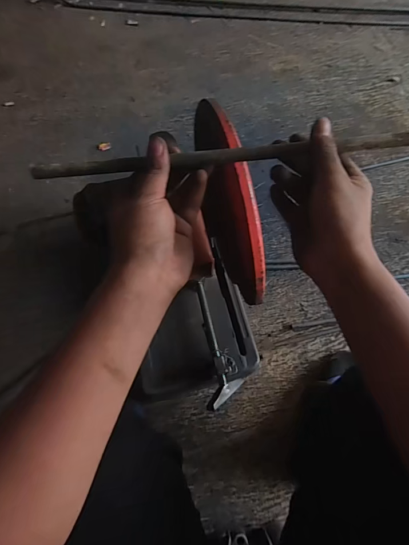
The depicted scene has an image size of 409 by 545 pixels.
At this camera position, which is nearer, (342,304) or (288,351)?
(342,304)

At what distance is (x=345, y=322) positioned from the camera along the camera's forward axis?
267 mm

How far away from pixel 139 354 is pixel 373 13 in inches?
70.35

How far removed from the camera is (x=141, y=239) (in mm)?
233

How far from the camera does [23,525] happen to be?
215 millimetres

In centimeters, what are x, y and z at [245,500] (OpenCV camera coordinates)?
(8.1, 44.8, 66.5)

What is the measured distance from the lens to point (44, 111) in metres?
1.050

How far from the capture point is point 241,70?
1152mm

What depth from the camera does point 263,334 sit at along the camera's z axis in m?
0.788

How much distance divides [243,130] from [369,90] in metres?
0.507

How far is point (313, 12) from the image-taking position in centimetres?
132.9

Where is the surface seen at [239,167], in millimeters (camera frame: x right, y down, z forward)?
(44, -131, 396)

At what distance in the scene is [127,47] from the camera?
1.203 metres

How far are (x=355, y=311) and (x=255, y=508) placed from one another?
59.2cm

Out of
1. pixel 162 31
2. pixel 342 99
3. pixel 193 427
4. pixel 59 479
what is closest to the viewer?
pixel 59 479

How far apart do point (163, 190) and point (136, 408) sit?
1.792ft

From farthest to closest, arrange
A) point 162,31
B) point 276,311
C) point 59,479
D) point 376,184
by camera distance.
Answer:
point 162,31 → point 376,184 → point 276,311 → point 59,479

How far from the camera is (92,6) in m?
1.296

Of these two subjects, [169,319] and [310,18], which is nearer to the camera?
[169,319]

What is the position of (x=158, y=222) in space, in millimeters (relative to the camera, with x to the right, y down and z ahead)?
(-34, -38, 240)

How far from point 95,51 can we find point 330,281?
1.357m

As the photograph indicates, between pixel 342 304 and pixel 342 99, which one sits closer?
pixel 342 304

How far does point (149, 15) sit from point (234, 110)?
2.107 ft
